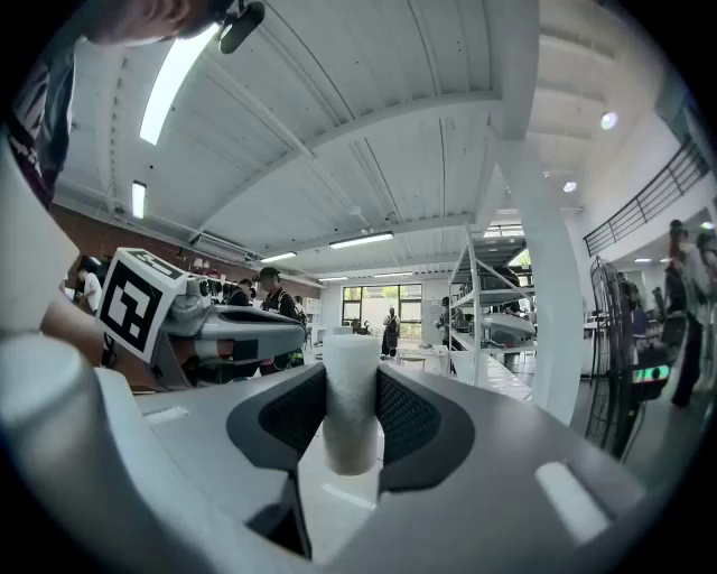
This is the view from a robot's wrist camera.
Could you estimate how far the point at x=324, y=231 is from the camera?
About 3.22m

Hey, which is nearer the camera, the point at x=372, y=288 or the point at x=252, y=262?
The point at x=252, y=262

How much extra depth does the point at x=346, y=312 have over the point at x=252, y=349?
About 5.29m

